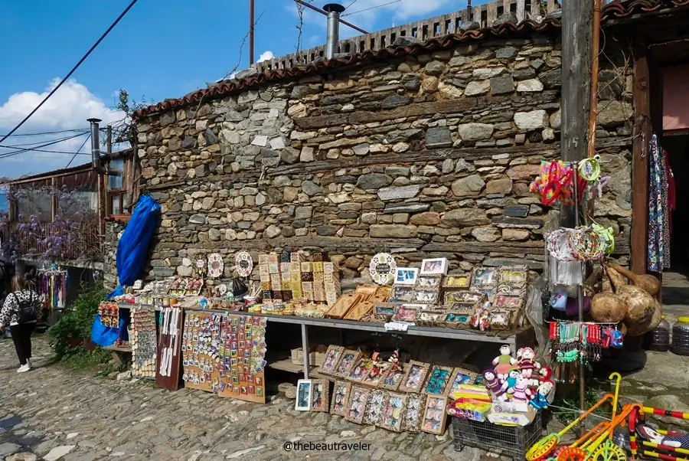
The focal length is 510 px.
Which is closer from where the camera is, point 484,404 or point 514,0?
point 484,404

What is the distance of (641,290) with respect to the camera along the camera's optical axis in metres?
4.12

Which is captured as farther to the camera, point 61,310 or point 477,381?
point 61,310

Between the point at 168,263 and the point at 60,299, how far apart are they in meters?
5.75

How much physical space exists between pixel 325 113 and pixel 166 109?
2996mm

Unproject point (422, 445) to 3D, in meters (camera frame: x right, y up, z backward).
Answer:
(0.65, -1.80, -4.27)

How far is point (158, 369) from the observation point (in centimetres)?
662

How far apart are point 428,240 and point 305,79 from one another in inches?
102

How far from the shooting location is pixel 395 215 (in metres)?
5.82

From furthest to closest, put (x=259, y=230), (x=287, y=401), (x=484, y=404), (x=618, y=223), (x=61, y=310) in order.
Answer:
1. (x=61, y=310)
2. (x=259, y=230)
3. (x=287, y=401)
4. (x=618, y=223)
5. (x=484, y=404)

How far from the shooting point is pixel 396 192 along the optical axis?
5797mm

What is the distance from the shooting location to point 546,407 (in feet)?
13.1

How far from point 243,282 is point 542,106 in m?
4.38

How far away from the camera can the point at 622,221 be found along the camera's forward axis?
4.66m

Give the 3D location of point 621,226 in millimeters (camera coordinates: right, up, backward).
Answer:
(2540, 39, -4676)

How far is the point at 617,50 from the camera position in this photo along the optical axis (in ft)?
15.2

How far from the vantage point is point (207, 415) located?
552 centimetres

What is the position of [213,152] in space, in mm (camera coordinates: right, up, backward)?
(-1890, 1136, -7375)

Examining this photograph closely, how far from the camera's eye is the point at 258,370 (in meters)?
5.66

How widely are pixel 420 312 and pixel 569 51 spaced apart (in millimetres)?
2585

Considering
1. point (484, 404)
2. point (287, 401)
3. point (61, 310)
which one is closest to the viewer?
point (484, 404)

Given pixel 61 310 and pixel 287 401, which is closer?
pixel 287 401

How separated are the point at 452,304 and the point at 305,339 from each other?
1646 millimetres
